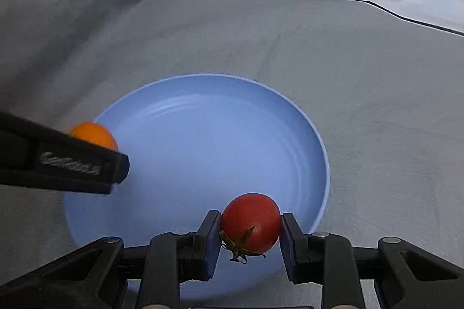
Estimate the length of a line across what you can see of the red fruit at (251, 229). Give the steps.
True span ≈ 2.5 cm
Opposite edges: (243, 194), (257, 254)
Span in pixels = sqrt((257 - 243)^2 + (254 - 194)^2) = 62 px
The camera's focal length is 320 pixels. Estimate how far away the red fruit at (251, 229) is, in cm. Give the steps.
Depth = focal length * true span / span in pixels = 320 * 2.5 / 62 = 12.9 cm
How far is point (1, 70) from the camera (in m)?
0.24
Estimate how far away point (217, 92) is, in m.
0.29
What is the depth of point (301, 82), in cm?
32.0
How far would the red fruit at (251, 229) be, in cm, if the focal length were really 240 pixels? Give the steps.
Depth = focal length * true span / span in pixels = 240 * 2.5 / 62 = 9.7 cm
